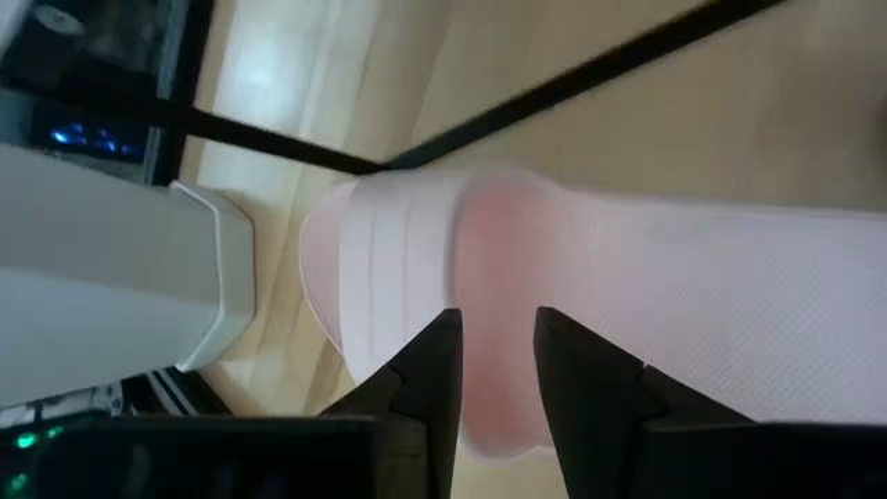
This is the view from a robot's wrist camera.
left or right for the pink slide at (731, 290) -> Right.
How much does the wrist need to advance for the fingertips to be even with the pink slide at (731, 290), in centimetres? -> 3.1cm.
